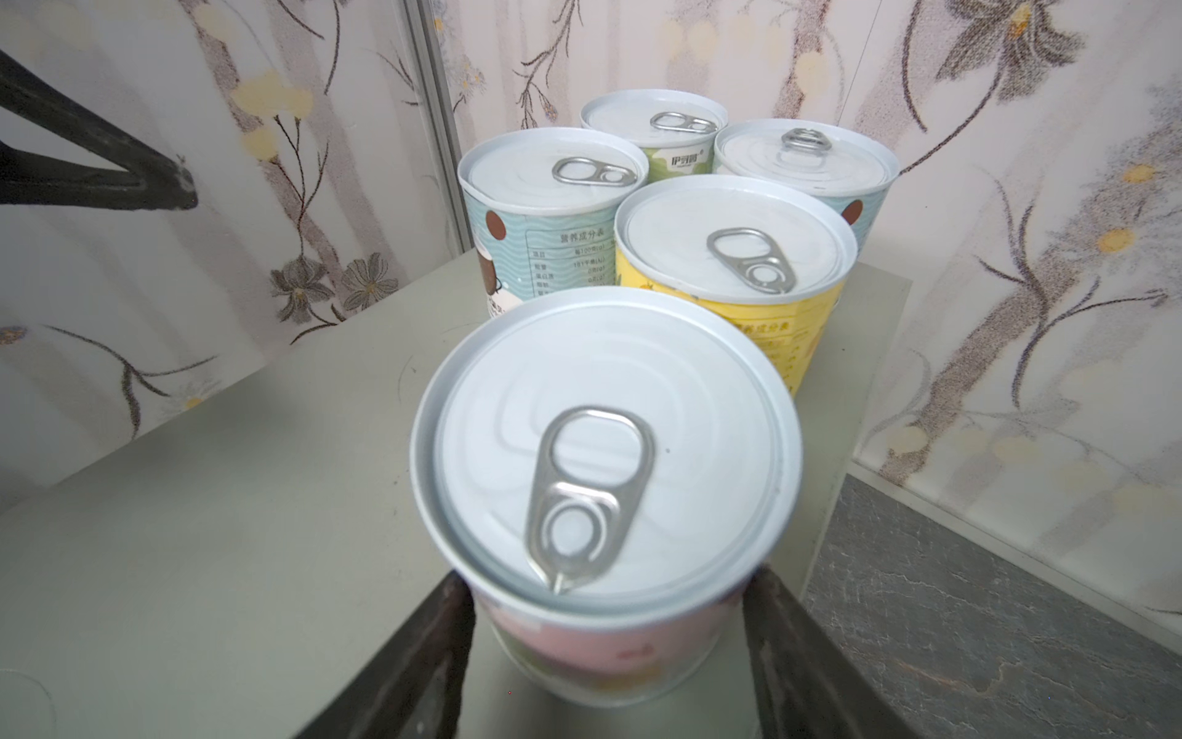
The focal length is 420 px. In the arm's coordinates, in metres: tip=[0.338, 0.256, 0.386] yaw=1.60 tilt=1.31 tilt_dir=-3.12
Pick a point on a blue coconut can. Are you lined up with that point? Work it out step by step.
Blue coconut can: pixel (548, 183)
Going straight down, the gripper lands at: (602, 593)
Gap right in the picture ~ -0.021 m
Gap up in the picture ~ 0.127 m
Picture right, in the arm's axes = (cos(yaw), sin(yaw)) = (cos(1.60), sin(1.60)) = (-0.029, 1.000)
Picture up, in the arm's axes = (-sin(yaw), cos(yaw)) = (-1.000, -0.029)
Move = gap right * picture right + gap up * picture up = -0.021 * (-0.029, 1.000) + 0.127 * (-1.000, -0.029) = (-0.126, -0.025) m
Goal = tip + move = (0.338, 0.256) + (-0.126, -0.025) = (0.212, 0.231) m
Length of the move = sqrt((-0.126)**2 + (-0.025)**2) = 0.128 m
Lined up (within 0.02 m)? 0.128 >= 0.02, so no
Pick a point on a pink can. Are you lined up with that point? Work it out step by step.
Pink can: pixel (605, 437)
Going straight down, the gripper lands at: (602, 593)
Gap right in the picture ~ 0.000 m
Gap up in the picture ~ 0.016 m
Picture right, in the arm's axes = (cos(yaw), sin(yaw)) = (cos(1.60), sin(1.60)) = (-0.029, 1.000)
Picture up, in the arm's axes = (-sin(yaw), cos(yaw)) = (-1.000, -0.029)
Move = gap right * picture right + gap up * picture up = 0.000 * (-0.029, 1.000) + 0.016 * (-1.000, -0.029) = (-0.016, 0.000) m
Goal = tip + move = (0.338, 0.256) + (-0.016, 0.000) = (0.322, 0.256) m
Length of the move = sqrt((-0.016)**2 + 0.000**2) = 0.016 m
Lined up (within 0.02 m)? 0.016 < 0.02, so yes
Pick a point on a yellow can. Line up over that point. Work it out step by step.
Yellow can: pixel (740, 244)
Going straight down, the gripper lands at: (602, 593)
Gap right in the picture ~ 0.043 m
Gap up in the picture ~ 0.083 m
Picture right, in the arm's axes = (cos(yaw), sin(yaw)) = (cos(1.60), sin(1.60)) = (-0.029, 1.000)
Picture up, in the arm's axes = (-sin(yaw), cos(yaw)) = (-1.000, -0.029)
Move = gap right * picture right + gap up * picture up = 0.043 * (-0.029, 1.000) + 0.083 * (-1.000, -0.029) = (-0.084, 0.041) m
Goal = tip + move = (0.338, 0.256) + (-0.084, 0.041) = (0.254, 0.297) m
Length of the move = sqrt((-0.084)**2 + 0.041**2) = 0.093 m
Lined up already (within 0.02 m)? 0.093 >= 0.02, so no
